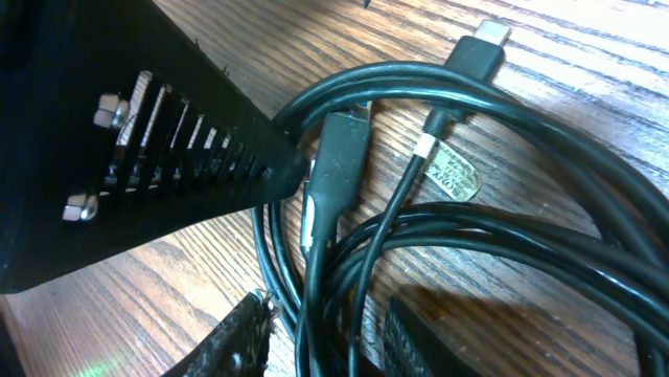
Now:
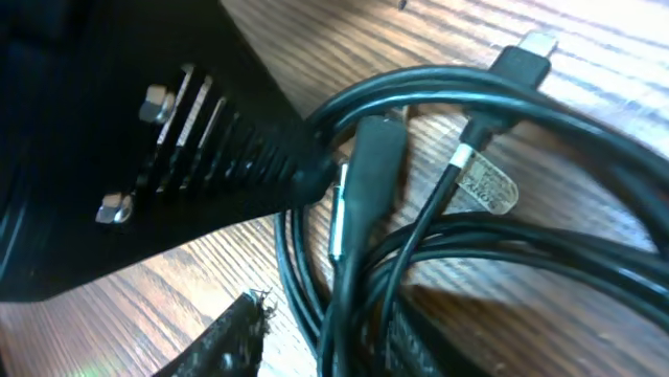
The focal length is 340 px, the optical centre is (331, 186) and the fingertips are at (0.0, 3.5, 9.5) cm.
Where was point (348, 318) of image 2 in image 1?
[318, 304]
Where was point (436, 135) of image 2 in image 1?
[400, 129]
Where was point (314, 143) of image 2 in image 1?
[281, 141]
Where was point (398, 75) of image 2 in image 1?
[356, 73]
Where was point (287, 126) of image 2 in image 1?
[249, 126]
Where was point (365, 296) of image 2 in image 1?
[336, 284]
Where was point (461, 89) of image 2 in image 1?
[414, 84]
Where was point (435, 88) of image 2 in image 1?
[390, 84]
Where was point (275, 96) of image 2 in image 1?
[232, 99]
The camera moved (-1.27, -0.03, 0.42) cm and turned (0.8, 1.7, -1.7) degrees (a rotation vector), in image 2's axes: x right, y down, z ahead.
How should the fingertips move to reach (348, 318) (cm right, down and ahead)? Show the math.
In image 1: (318, 304)
Lens distortion: small
Corrected for the turn = (318, 304) rotated by (-0.8, -1.7, 1.7) degrees = (304, 309)
Shift in x = 304 - 348 = -44 px
Pixels from centre = 304 - 331 = -27 px
Depth = (focal length * move right - pixels from centre * move ahead) / shift = (340 * (-1.27) - (-27) * 0.42) / (-44) = (-431.8 - (-11.34)) / (-44) = -420.46 / (-44) = 9.6 cm
Right of the camera = (x - centre x) * depth / focal length = (348 - 331) * 9.6 / 340 = 0.5 cm
Down from the camera = (y - centre y) * depth / focal length = (318 - 186) * 9.6 / 340 = 3.7 cm
From the fingertips = (right, down, depth) - fingertips = (0.5, 3.7, 9.6) - (0.0, 3.5, 9.5) = (0.5, 0.2, 0.1) cm
Between the fingers? yes
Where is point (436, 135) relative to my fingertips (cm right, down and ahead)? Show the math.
In image 1: (400, 129)
Lens distortion: small
Corrected for the turn = (400, 129) rotated by (-0.8, -1.7, 1.7) degrees = (391, 136)
Shift in x = 391 - 436 = -45 px
Pixels from centre = 391 - 331 = 60 px
Depth = (focal length * move right - pixels from centre * move ahead) / shift = (340 * (-1.27) - 60 * 0.42) / (-45) = (-431.8 - 25.2) / (-45) = -457 / (-45) = 10.2 cm
Right of the camera = (x - centre x) * depth / focal length = (436 - 331) * 10.2 / 340 = 3.1 cm
Down from the camera = (y - centre y) * depth / focal length = (135 - 186) * 10.2 / 340 = -1.5 cm
From the fingertips = (right, down, depth) - fingertips = (3.1, -1.5, 10.2) - (0.0, 3.5, 9.5) = (3.1, -5.0, 0.7) cm
Between the fingers? no
